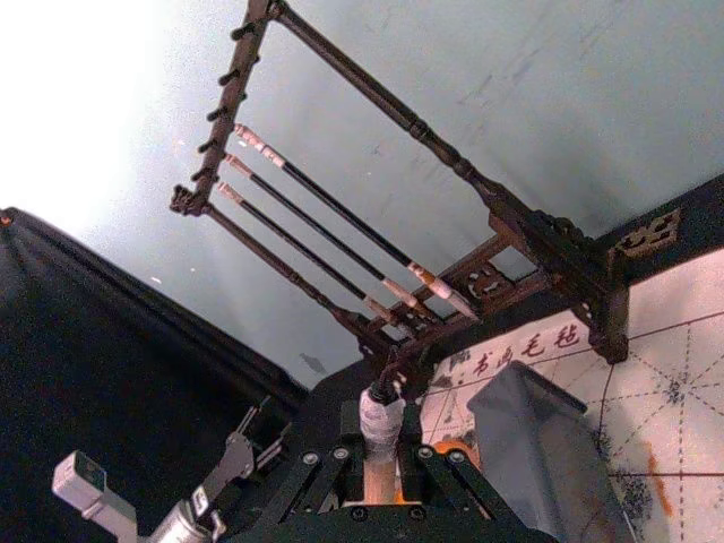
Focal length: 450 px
1. Find which of pixel <221, 158> and pixel <655, 336> lies farther from the camera.
Pixel <221, 158>
2. Which is the far one, pixel <539, 40> or pixel <388, 315>?
Pixel <388, 315>
3. Guess how far pixel <487, 505> is from the lens. Report lengths in mm.
~130 mm
4. I'm wondering how far pixel <487, 505> is from pixel <619, 18>. Report lengths in mm.
~329 mm
5. Judging from the image, how far is pixel <221, 158> from pixel <655, 336>? Report lengths in mm.
~384 mm
